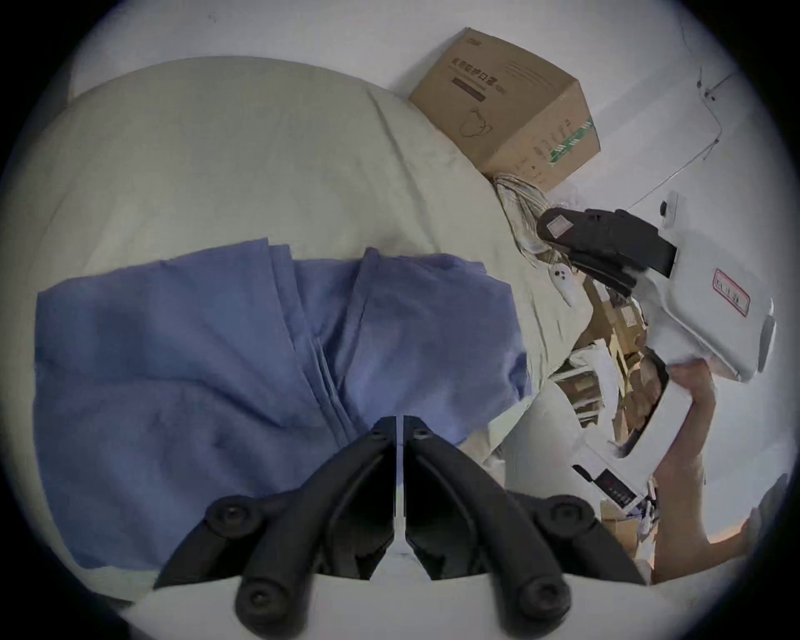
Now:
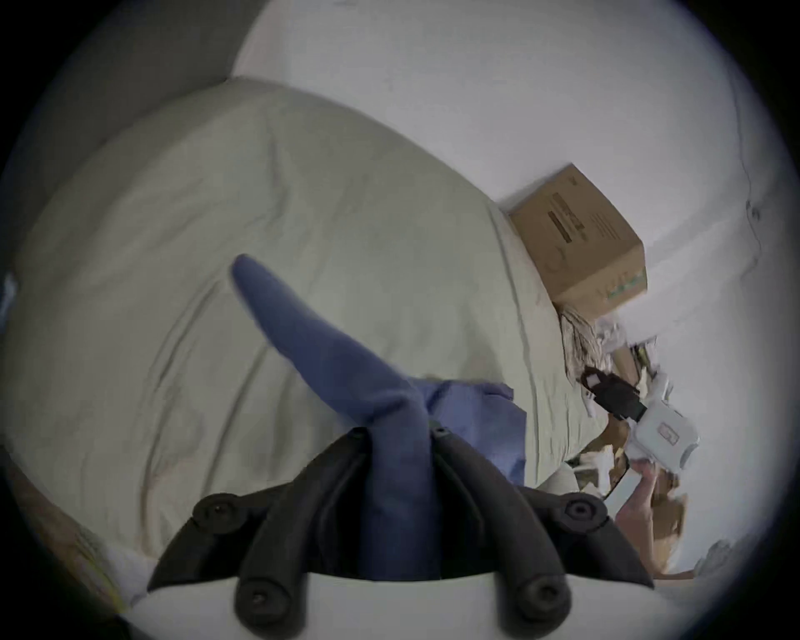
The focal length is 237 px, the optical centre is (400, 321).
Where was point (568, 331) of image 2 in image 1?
[510, 199]
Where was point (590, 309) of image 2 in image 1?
[534, 177]
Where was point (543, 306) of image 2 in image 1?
[463, 171]
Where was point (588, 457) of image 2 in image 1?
[580, 357]
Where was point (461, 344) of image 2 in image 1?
[230, 210]
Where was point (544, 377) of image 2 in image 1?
[472, 247]
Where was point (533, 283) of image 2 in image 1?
[444, 149]
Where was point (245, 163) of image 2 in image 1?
out of view
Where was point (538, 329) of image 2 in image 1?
[452, 189]
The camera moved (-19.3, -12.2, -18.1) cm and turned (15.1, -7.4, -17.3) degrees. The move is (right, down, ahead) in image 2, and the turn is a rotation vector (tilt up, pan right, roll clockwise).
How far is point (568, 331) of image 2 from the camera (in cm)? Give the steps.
Same point in image 1: (510, 199)
Lens distortion: too large to triangulate
Depth by eye ~ 78.2 cm
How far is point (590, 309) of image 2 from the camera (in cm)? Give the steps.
Same point in image 1: (534, 177)
Lens distortion: too large to triangulate
Depth by eye ~ 95.7 cm
